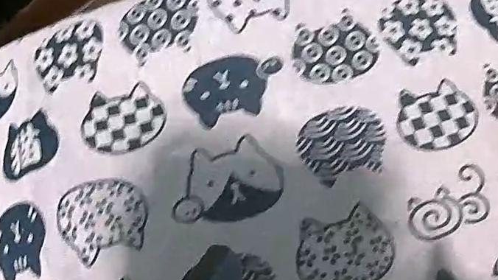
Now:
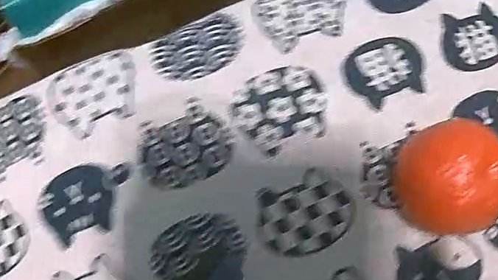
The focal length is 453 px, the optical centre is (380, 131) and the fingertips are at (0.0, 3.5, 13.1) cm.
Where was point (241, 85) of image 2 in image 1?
[388, 5]
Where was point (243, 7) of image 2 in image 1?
out of view
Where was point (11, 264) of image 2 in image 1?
[144, 140]
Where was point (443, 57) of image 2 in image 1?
out of view
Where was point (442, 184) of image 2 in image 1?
out of view
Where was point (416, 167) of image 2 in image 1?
out of view
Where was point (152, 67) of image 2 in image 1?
out of view
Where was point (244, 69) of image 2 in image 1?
out of view
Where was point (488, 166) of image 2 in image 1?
out of view
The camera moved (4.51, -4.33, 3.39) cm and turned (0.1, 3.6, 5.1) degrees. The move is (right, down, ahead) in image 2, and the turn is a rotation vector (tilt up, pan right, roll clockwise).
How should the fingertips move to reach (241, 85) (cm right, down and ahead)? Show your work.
In image 1: (388, 5)
Lens distortion: small
Corrected for the turn = (388, 5) rotated by (-0.1, -3.6, -5.1) degrees = (348, 7)
Shift in x = 348 - 241 = 107 px
Pixels from centre = 348 - 380 = -32 px
Depth = (focal length × move right - pixels from centre × move ahead) / shift = (453 × 4.51 - (-32) × 3.39) / 107 = (2043.03 - (-108.48)) / 107 = 2151.51 / 107 = 20.1 cm
Right of the camera ≈ -6.4 cm
Down from the camera ≈ -2.1 cm
Offset = (right, down, depth) - fingertips = (-6.4, -2.1, 20.1) - (0.0, 3.5, 13.1) = (-6.4, -5.6, 7.0) cm
Between the fingers? no
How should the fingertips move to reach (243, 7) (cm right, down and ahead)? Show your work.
In image 1: out of view, so can't triangulate
Depth ≈ 19.6 cm
Right of the camera ≈ -6.3 cm
Down from the camera ≈ -5.7 cm
Offset = (right, down, depth) - fingertips = (-6.3, -5.7, 19.6) - (0.0, 3.5, 13.1) = (-6.3, -9.2, 6.5) cm
Between the fingers? no
